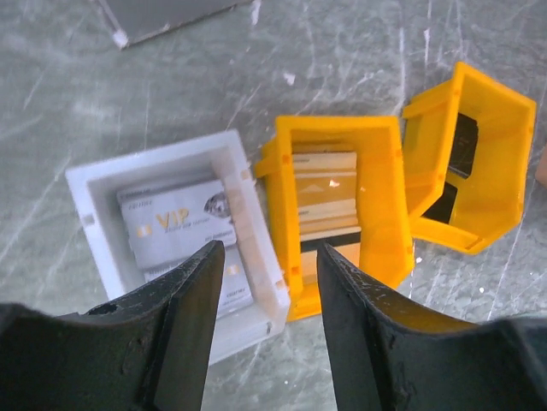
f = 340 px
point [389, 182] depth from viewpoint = 31.0 cm
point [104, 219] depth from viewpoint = 23.8 cm
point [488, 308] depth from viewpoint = 43.8 cm
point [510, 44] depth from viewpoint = 47.3 cm
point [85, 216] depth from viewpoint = 21.7 cm
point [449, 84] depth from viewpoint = 34.0 cm
